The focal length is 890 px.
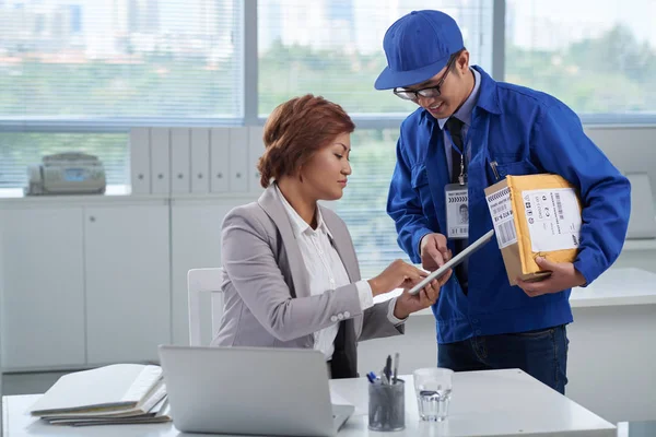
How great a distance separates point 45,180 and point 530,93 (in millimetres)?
2954

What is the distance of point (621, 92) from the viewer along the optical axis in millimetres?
5723

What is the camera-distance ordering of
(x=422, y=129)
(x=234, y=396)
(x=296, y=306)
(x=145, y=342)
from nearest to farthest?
(x=234, y=396), (x=296, y=306), (x=422, y=129), (x=145, y=342)

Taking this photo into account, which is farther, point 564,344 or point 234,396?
point 564,344

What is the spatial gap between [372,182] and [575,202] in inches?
139

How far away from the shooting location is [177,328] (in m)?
4.51

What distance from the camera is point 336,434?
1.57 m

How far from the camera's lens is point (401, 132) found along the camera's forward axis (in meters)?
2.37

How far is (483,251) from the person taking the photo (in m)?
2.13

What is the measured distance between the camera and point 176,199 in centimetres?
449

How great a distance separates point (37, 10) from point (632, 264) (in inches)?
134

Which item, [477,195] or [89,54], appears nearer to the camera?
[477,195]

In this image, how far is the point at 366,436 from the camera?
1.61m

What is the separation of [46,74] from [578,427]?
4005 millimetres

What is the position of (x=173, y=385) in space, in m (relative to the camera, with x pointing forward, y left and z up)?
(1.54, 0.27, -0.29)

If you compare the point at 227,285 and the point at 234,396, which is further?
the point at 227,285

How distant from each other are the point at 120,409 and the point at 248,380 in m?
0.35

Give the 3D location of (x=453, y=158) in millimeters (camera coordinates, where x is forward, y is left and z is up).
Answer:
(2221, -312, 148)

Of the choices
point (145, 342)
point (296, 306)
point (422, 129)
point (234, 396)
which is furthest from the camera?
point (145, 342)

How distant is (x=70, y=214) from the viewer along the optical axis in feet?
14.4

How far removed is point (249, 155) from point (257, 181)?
0.15 m

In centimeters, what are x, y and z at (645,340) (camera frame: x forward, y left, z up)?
(311, -111, -43)

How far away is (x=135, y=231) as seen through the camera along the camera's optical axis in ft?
14.6
